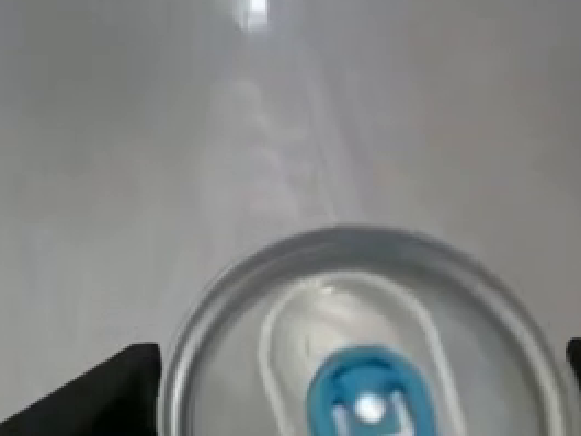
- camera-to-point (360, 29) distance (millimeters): 309
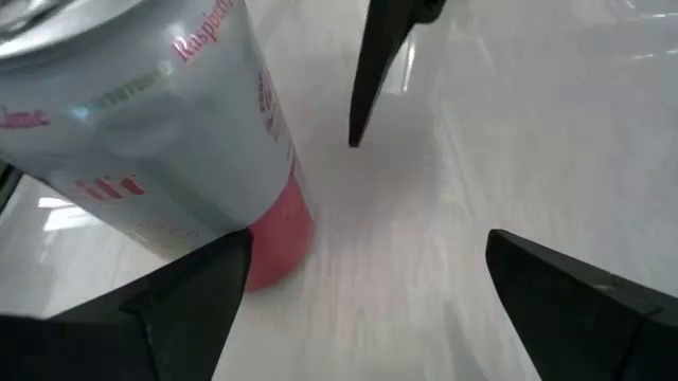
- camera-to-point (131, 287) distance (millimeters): 68
